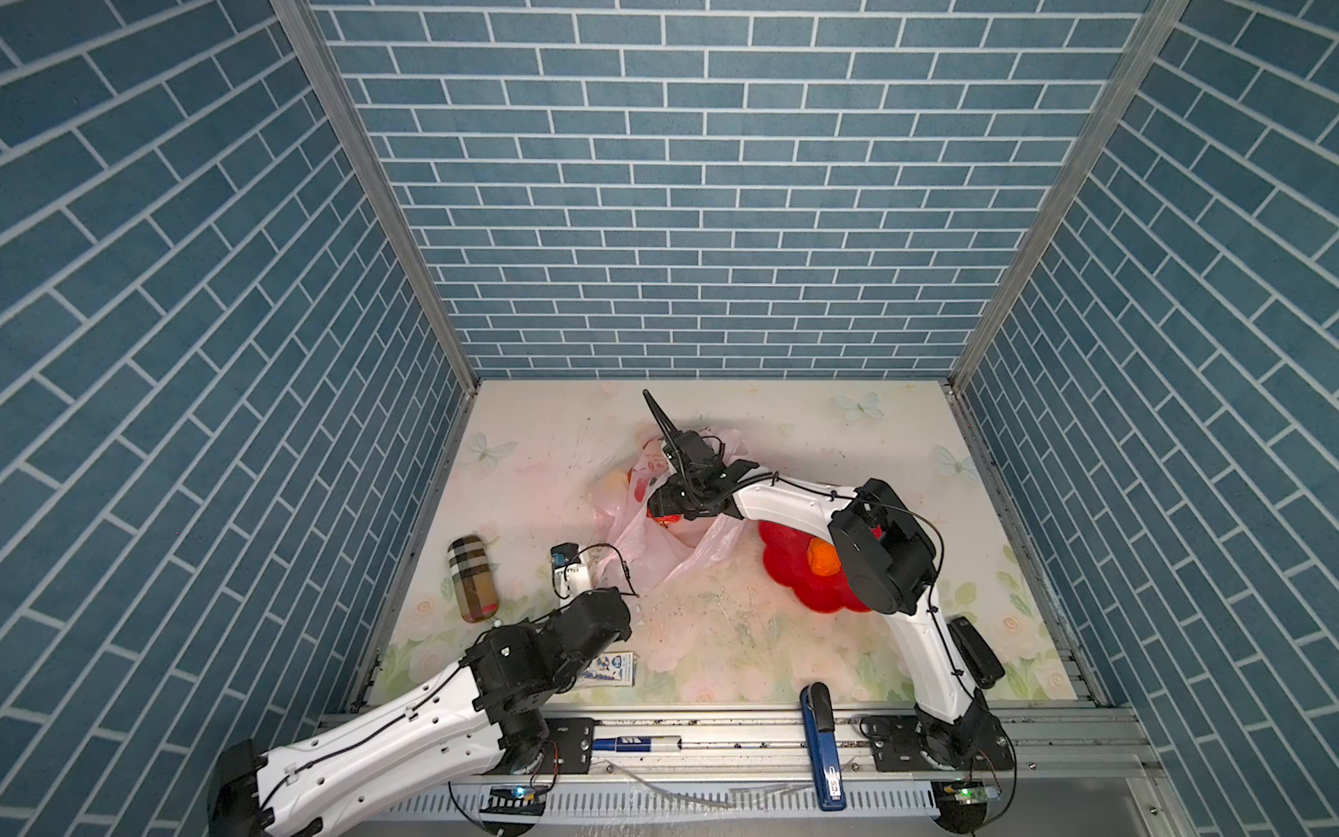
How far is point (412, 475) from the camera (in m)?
1.027
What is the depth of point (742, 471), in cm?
74.2
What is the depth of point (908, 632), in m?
0.592
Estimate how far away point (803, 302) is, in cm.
110.8
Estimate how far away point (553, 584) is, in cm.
66.0
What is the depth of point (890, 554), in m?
0.583
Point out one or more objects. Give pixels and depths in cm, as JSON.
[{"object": "blue black stapler", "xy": [816, 692], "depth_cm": 75.8}]
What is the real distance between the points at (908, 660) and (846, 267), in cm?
73.4
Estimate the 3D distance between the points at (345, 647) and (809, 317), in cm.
105.8
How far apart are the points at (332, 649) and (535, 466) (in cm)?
44.6
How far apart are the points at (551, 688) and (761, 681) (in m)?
0.388
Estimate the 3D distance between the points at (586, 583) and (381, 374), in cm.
56.6
